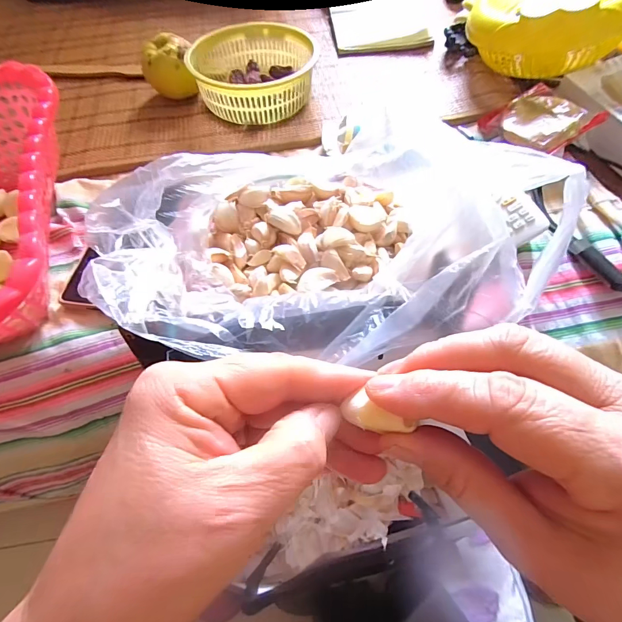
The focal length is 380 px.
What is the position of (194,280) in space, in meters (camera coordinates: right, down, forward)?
(-0.095, -0.025, 0.307)

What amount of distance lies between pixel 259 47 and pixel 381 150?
0.234 meters

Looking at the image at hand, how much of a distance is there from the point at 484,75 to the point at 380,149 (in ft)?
0.673

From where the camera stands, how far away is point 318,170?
381 millimetres

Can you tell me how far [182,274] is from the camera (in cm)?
30.5

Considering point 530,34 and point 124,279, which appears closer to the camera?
point 124,279

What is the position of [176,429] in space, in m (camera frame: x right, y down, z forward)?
(-0.044, 0.039, 0.123)

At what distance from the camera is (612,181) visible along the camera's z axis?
39.5 cm

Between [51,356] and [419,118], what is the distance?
458 millimetres

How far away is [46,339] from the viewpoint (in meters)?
0.321

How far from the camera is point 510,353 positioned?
0.122m

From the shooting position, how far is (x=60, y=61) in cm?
55.1

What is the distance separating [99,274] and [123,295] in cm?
2.4

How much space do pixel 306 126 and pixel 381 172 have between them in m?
0.124

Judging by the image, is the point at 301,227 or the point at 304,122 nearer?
the point at 301,227

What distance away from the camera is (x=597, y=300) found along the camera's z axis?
334 mm

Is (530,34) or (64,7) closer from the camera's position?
(530,34)

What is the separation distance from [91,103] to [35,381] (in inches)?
15.04

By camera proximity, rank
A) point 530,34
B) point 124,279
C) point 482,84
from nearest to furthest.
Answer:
point 124,279 → point 530,34 → point 482,84

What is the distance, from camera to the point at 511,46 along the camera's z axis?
43.0cm

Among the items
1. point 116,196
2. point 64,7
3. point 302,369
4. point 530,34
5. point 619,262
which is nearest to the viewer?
point 302,369

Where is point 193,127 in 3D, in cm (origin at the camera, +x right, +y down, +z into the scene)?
(-14.3, -22.3, 45.9)

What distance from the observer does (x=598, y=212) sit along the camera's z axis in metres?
0.374
